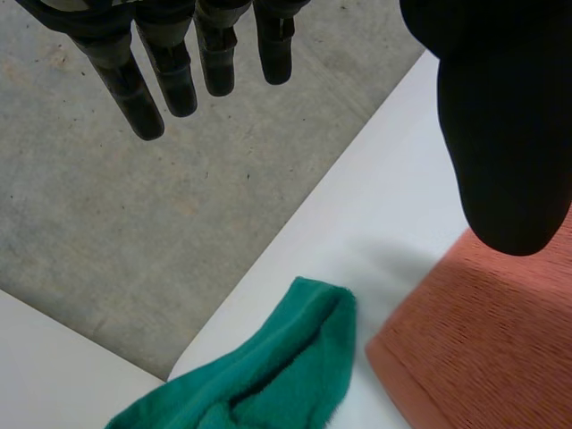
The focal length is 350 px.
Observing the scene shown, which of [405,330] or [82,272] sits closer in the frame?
[405,330]

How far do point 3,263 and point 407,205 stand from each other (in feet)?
1.855

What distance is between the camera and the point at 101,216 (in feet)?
1.744

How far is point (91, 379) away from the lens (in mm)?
477

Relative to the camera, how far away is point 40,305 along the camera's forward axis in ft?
1.744

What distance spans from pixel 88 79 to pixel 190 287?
0.348 metres

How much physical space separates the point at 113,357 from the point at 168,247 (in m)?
0.192

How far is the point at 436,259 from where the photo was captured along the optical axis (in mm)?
246

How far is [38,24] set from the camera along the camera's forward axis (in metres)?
0.473

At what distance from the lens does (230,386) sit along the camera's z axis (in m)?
0.260

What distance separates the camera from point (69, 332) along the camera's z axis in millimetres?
526

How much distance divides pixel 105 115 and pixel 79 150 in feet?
0.206

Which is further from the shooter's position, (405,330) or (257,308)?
(257,308)

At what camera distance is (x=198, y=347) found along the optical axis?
0.540m

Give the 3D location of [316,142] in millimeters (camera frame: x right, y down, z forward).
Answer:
(50, -126, 590)

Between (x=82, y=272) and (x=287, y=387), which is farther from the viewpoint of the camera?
(x=82, y=272)

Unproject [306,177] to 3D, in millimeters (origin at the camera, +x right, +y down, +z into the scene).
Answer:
(32, -68, 595)
